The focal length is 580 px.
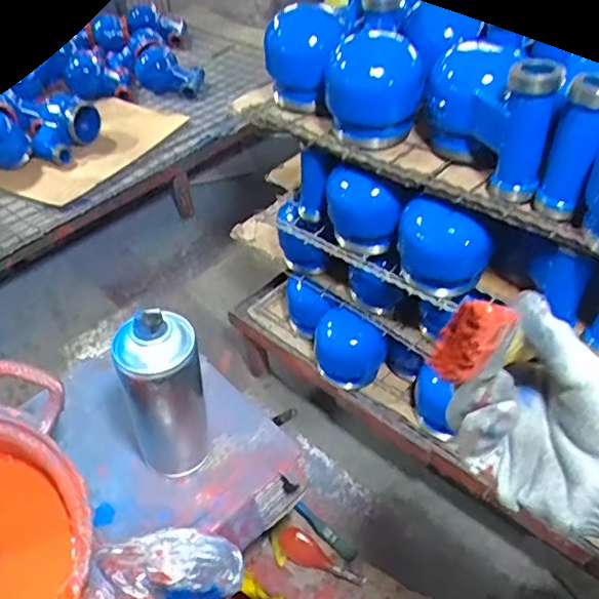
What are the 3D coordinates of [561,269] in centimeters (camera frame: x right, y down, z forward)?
(23.5, -2.7, 52.3)

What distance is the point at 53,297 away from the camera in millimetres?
1122

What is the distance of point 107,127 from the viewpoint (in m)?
1.298

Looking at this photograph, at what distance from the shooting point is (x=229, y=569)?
1.583ft

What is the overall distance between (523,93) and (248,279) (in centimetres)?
74.9

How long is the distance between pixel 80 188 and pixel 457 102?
78.2 centimetres

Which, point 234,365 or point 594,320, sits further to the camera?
point 234,365

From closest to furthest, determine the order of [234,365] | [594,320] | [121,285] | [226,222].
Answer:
[594,320] → [234,365] → [121,285] → [226,222]

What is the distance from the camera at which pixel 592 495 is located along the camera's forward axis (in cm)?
29.2

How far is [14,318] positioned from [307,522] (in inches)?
26.56

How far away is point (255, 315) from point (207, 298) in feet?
0.797

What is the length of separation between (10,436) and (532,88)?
19.42 inches

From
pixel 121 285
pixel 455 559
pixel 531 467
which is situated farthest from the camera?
pixel 121 285

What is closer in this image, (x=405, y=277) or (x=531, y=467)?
(x=531, y=467)

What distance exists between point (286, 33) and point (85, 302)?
0.689 meters

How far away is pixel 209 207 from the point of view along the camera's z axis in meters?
1.368

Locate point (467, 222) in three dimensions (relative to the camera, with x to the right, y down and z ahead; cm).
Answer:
(16.0, -7.4, 55.6)

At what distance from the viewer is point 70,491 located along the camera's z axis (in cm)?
45.8

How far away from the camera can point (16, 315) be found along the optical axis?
3.575ft

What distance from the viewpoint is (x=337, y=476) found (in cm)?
83.1

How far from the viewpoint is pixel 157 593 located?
1.510 ft

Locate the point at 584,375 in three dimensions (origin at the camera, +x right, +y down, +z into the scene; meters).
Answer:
(0.147, 0.040, 0.302)

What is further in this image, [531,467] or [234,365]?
[234,365]
